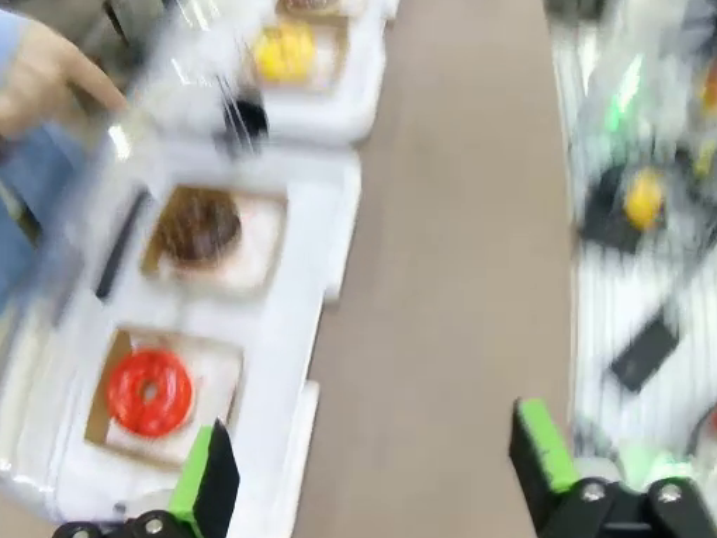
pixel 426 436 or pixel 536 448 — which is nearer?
pixel 536 448

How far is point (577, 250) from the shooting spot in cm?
70.9

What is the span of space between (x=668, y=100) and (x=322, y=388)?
2.704 ft

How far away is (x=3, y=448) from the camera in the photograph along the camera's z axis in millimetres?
311

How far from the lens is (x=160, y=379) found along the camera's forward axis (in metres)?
0.464

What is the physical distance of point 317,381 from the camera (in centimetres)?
49.5

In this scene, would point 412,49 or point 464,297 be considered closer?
point 464,297

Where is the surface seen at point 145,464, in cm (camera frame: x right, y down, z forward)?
(-20.2, 18.8, 43.5)

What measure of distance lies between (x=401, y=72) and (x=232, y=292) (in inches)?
15.49

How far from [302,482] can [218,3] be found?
516mm

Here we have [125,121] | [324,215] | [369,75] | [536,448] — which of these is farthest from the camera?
[369,75]

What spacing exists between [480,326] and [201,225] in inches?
12.57

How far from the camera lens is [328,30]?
0.721 m

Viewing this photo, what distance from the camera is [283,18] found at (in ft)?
2.398

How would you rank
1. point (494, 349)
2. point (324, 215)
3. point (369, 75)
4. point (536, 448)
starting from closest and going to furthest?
point (536, 448) < point (494, 349) < point (324, 215) < point (369, 75)

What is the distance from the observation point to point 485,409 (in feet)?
1.580

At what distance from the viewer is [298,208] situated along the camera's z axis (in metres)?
0.576

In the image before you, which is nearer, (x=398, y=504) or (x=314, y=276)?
(x=398, y=504)

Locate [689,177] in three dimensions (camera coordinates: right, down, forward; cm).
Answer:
(58.5, -16.0, 75.8)

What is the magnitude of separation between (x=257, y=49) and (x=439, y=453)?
1.879 feet

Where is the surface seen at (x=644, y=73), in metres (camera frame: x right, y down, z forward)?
(0.512, -0.345, 0.763)

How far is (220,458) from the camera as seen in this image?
0.135 meters

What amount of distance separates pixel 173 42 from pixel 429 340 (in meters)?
0.417
